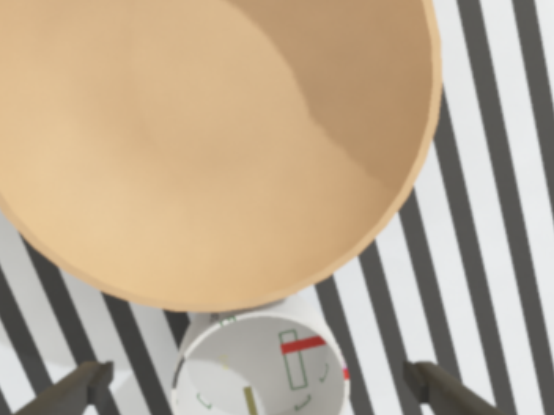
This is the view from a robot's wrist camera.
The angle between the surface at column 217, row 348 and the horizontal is 0 deg.
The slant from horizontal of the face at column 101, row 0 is 25 deg.
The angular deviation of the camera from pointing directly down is 18 deg.
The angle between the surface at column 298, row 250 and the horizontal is 54 deg.
